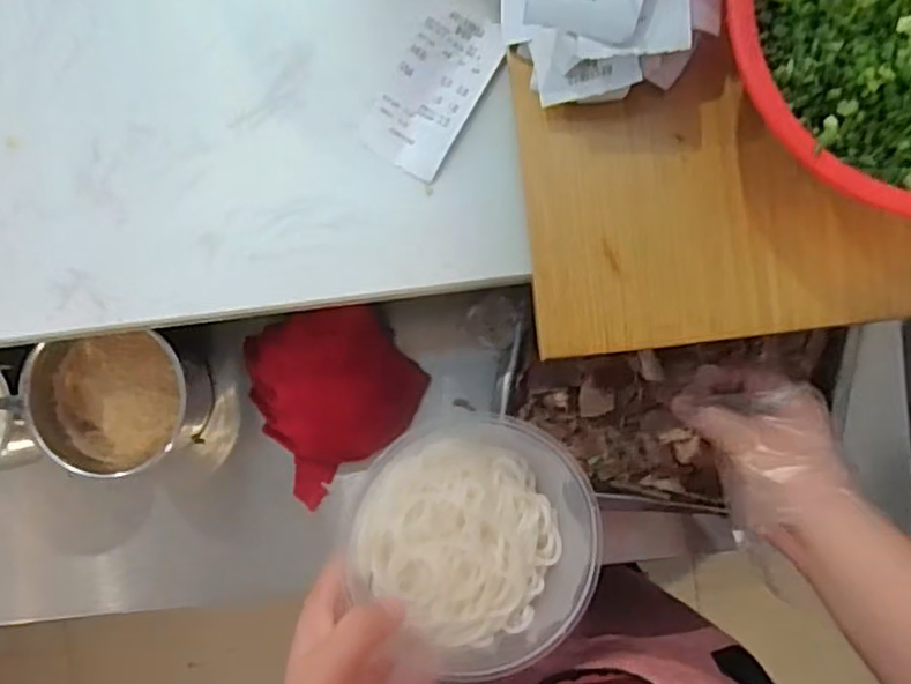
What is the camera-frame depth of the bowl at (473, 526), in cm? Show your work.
Edge pixels: (471, 410), (471, 682)
True size across the view ~ 16.0 cm
Size in pixels = 682 - 410 = 272 px
Focal length ~ 740 px
Depth = focal length * true size / size in pixels = 740 * 16.0 / 272 = 43.5 cm
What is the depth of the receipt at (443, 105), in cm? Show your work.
Edge pixels: (479, 14), (392, 165)
True size across the view ~ 10.5 cm
Size in pixels = sqrt((479 - 392)**2 + (165 - 14)**2) = 174 px
Depth = focal length * true size / size in pixels = 740 * 10.5 / 174 = 44.7 cm
